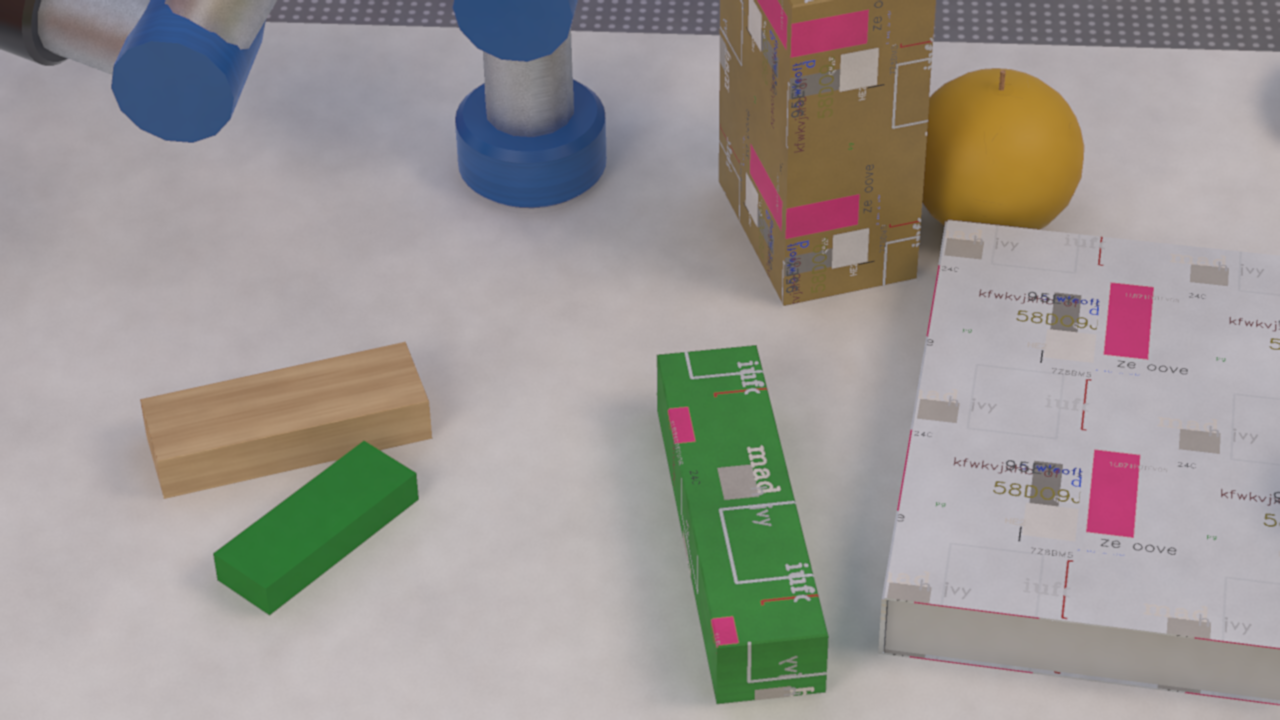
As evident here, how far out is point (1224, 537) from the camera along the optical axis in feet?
3.817

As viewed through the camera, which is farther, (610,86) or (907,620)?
(610,86)

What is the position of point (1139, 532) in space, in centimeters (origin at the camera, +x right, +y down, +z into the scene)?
(20.6, 7.1, 116.6)

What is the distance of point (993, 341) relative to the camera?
1.256 m

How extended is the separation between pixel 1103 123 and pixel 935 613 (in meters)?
0.379

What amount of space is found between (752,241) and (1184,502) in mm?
274

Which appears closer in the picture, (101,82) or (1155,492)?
(1155,492)

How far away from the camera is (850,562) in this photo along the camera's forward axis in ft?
3.943

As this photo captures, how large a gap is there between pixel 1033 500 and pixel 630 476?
0.179 meters

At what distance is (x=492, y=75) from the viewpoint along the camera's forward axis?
4.442ft

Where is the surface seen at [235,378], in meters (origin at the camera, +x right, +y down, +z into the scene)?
(-0.180, 0.008, 1.259)

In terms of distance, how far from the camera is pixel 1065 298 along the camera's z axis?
50.27 inches

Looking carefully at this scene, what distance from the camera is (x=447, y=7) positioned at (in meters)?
3.155

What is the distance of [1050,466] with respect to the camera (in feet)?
3.923

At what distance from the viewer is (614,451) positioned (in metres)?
1.255

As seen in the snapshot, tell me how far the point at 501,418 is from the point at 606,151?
0.624ft

